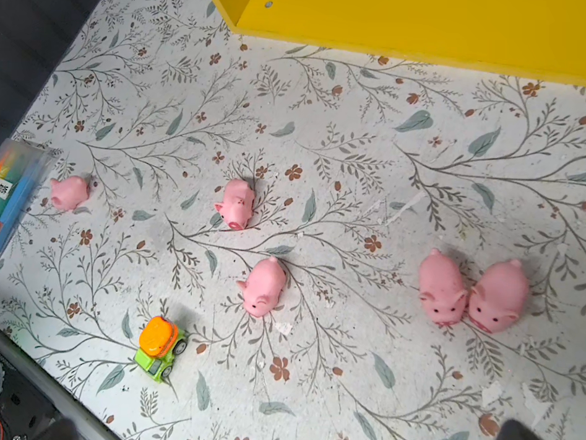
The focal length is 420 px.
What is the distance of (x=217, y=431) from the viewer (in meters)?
0.346

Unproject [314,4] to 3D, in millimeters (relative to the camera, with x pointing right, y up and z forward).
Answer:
(23, 229, 462)

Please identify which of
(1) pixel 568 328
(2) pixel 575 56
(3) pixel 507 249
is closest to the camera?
(1) pixel 568 328

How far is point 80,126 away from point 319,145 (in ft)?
1.134

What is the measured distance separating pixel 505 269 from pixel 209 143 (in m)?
0.314

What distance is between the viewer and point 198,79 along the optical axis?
1.643ft

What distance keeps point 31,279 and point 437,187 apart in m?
0.454

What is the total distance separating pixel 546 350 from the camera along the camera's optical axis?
28.6 cm

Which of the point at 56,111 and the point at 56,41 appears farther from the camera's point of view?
the point at 56,41

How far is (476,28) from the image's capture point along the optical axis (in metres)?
0.379

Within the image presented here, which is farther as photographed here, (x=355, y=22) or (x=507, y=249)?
(x=355, y=22)

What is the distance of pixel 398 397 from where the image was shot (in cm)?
30.8

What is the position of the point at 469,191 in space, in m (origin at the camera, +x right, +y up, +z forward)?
(0.144, 0.023, 0.340)

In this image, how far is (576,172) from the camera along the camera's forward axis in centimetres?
31.7

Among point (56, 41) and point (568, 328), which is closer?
point (568, 328)

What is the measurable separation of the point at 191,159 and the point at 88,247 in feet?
0.490

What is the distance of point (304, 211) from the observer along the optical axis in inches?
15.26

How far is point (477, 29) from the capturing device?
37.8 cm

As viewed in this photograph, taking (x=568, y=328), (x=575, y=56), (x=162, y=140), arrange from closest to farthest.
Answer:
(x=568, y=328)
(x=575, y=56)
(x=162, y=140)

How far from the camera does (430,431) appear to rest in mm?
294

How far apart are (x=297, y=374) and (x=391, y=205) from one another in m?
0.152

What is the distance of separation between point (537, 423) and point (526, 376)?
0.026 meters

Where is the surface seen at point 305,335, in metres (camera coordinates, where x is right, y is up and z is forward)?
(0.010, -0.089, 0.348)
